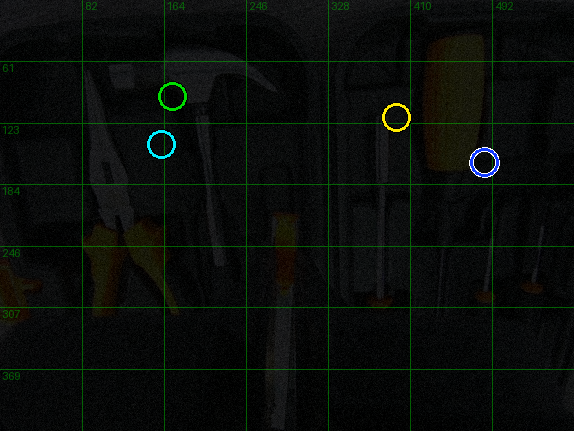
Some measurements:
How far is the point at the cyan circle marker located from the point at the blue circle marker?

17.2 cm.

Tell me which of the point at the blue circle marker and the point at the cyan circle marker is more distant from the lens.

The point at the blue circle marker.

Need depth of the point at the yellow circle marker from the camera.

17.9 cm.

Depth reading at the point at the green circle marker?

16.2 cm.

